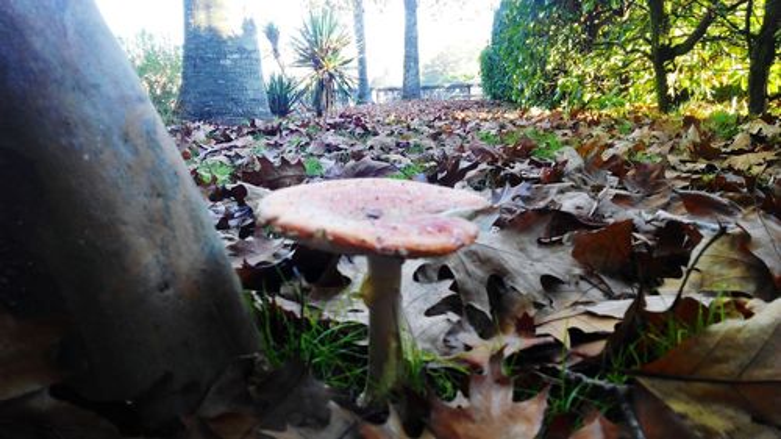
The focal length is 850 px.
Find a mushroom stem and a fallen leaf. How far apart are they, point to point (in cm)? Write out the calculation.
Mushroom stem: at (383, 327), depth ≈ 49.3 cm
Fallen leaf: at (489, 410), depth ≈ 46.4 cm
Difference across the image ≈ 7.2 cm
Depth difference = 49.3 - 46.4 = 2.9 cm
Distance = √(difference across the image² + depth difference²) = √(7.2² + 2.9²) = 7.8 cm
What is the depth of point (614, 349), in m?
0.528
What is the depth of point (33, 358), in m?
0.474
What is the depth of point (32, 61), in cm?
45.0
